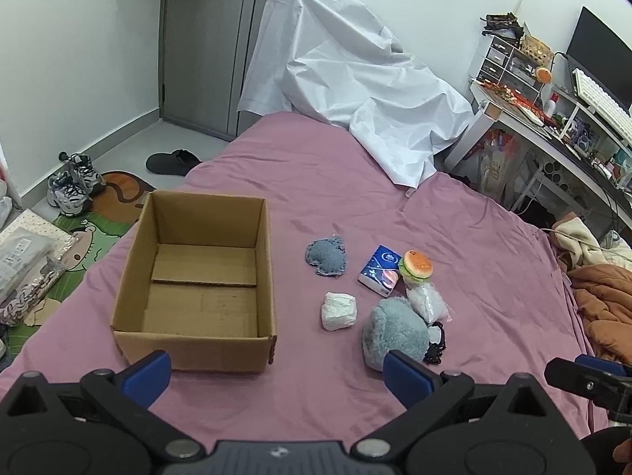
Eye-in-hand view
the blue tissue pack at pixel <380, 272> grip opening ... 2.1 inches.
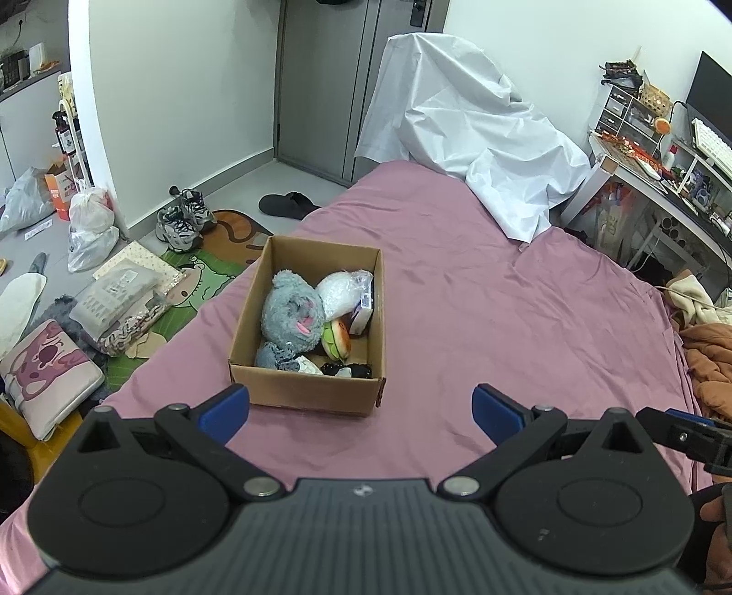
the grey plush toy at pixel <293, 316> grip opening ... 3.0 inches.
